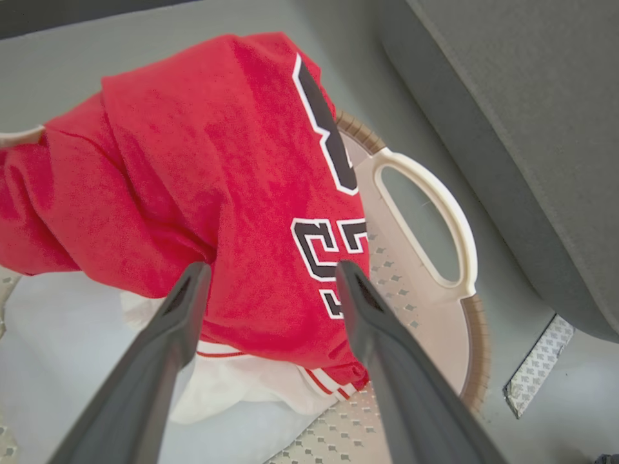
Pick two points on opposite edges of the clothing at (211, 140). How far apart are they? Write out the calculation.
Real span ≈ 14.8 cm
Edges: (148, 296), (254, 35)
Apparent span = sqrt((254 - 148)^2 + (296 - 35)^2) = 282 px
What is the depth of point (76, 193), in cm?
13.9
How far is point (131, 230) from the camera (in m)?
0.151
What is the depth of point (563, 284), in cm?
35.8
